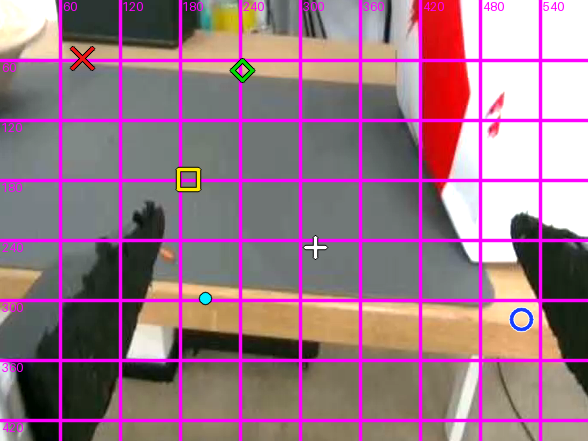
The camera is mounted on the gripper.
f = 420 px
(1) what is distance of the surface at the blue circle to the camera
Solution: Around 28.7 cm.
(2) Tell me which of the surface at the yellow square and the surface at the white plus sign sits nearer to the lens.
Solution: The surface at the white plus sign.
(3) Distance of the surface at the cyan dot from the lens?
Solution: Around 28.8 cm.
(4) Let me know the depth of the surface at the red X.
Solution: Around 65.7 cm.
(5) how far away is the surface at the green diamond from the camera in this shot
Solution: Around 64.9 cm.
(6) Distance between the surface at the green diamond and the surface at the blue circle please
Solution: Around 48.8 cm.
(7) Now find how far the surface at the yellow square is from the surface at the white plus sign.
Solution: Around 13.8 cm.
